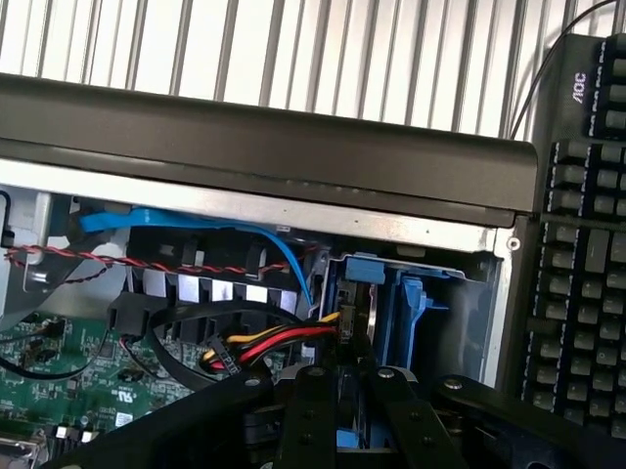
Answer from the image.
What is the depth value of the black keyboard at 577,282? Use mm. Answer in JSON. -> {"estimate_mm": 286}
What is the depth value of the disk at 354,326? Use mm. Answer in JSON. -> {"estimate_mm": 170}
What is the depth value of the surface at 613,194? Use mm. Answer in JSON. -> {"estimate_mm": 283}
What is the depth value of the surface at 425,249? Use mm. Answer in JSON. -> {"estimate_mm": 162}
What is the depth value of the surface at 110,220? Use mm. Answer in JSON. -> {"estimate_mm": 170}
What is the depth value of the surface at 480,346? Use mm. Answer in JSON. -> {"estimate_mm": 166}
